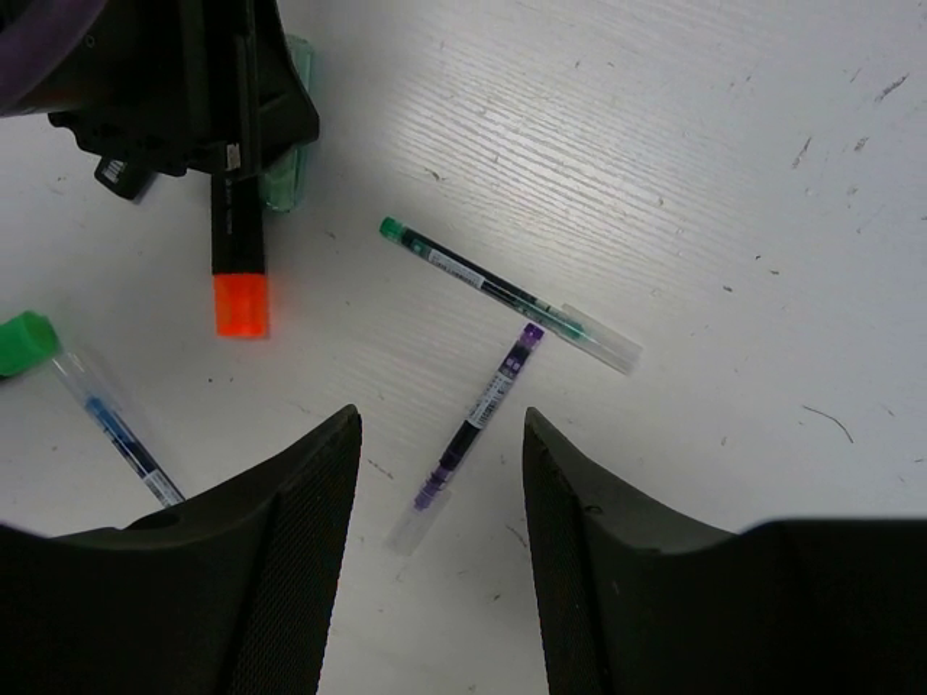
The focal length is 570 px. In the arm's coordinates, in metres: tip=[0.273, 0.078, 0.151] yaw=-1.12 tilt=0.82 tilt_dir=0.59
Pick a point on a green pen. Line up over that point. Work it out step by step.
Green pen: pixel (568, 322)
Where the gripper would land: (492, 367)
Error right in the picture ≈ 0.037 m
Error up in the picture ≈ 0.023 m
Picture right, in the arm's axes = (cos(yaw), sin(yaw)) = (cos(-1.12), sin(-1.12)) = (0.436, -0.900)
Picture up, in the arm's axes = (-sin(yaw), cos(yaw)) = (0.900, 0.436)
Move = error right × picture right + error up × picture up = 0.037 × (0.436, -0.900) + 0.023 × (0.900, 0.436) = (0.037, -0.023) m
New position = tip + move = (0.273, 0.078) + (0.037, -0.023) = (0.310, 0.055) m
Length of the move = √(0.037² + (-0.023)²) = 0.044 m
Lined up to begin with (within 0.02 m)? 0.044 ≥ 0.02, so no
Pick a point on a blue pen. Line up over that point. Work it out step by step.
Blue pen: pixel (73, 369)
Where the gripper would land: (492, 367)
Error right in the picture ≈ -0.241 m
Error up in the picture ≈ -0.007 m
Picture right, in the arm's axes = (cos(yaw), sin(yaw)) = (cos(-1.12), sin(-1.12)) = (0.436, -0.900)
Picture up, in the arm's axes = (-sin(yaw), cos(yaw)) = (0.900, 0.436)
Move = error right × picture right + error up × picture up = -0.241 × (0.436, -0.900) + (-0.007) × (0.900, 0.436) = (-0.111, 0.214) m
New position = tip + move = (0.273, 0.078) + (-0.111, 0.214) = (0.162, 0.292) m
Length of the move = √((-0.111)² + 0.214²) = 0.241 m
Lined up to begin with (within 0.02 m)? 0.241 ≥ 0.02, so no
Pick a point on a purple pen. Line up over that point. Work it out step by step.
Purple pen: pixel (413, 524)
Where the gripper would land: (492, 367)
Error right in the picture ≈ -0.042 m
Error up in the picture ≈ -0.086 m
Picture right, in the arm's axes = (cos(yaw), sin(yaw)) = (cos(-1.12), sin(-1.12)) = (0.436, -0.900)
Picture up, in the arm's axes = (-sin(yaw), cos(yaw)) = (0.900, 0.436)
Move = error right × picture right + error up × picture up = -0.042 × (0.436, -0.900) + (-0.086) × (0.900, 0.436) = (-0.096, 0.000) m
New position = tip + move = (0.273, 0.078) + (-0.096, 0.000) = (0.177, 0.078) m
Length of the move = √((-0.096)² + 0.000²) = 0.096 m
Lined up to begin with (within 0.02 m)? 0.096 ≥ 0.02, so no
